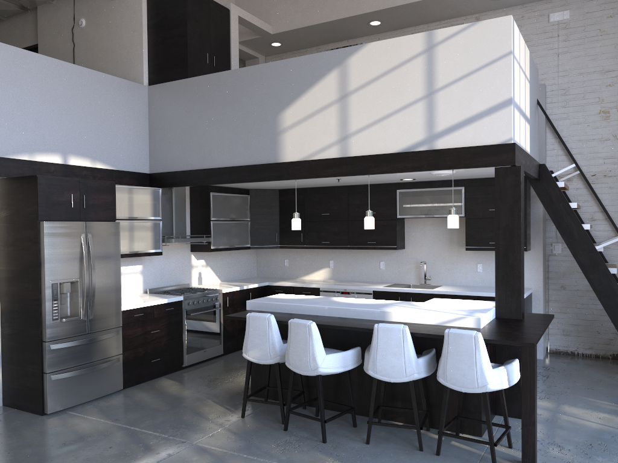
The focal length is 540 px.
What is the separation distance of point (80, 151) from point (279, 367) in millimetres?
3327

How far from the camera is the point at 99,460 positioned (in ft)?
12.8

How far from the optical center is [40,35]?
25.4ft

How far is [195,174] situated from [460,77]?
320cm

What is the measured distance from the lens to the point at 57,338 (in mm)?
4904

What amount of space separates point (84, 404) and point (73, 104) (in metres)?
3.16

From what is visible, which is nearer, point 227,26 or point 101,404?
point 101,404

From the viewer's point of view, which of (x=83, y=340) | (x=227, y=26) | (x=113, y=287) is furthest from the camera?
(x=227, y=26)

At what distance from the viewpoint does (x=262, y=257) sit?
8.77 metres

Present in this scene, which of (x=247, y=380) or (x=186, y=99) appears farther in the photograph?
(x=186, y=99)

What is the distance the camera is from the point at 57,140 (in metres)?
5.65

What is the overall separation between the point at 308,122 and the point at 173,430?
3.26 metres

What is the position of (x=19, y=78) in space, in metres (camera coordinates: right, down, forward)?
(-2.86, -1.60, 5.29)

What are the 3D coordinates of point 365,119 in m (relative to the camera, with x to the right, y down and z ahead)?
(0.56, -1.19, 5.30)

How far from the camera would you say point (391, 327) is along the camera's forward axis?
404 cm

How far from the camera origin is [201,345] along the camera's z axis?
6656mm

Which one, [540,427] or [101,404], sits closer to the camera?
[540,427]

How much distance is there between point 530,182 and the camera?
20.3 feet

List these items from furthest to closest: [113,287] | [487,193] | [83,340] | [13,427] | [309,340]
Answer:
[487,193], [113,287], [83,340], [13,427], [309,340]

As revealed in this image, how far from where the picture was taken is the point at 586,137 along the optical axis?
266 inches

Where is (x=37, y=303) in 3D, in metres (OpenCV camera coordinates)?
(-2.47, 0.58, 4.86)

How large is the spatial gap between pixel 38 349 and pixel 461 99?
14.6 feet

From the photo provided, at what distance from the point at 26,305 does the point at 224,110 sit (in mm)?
2930
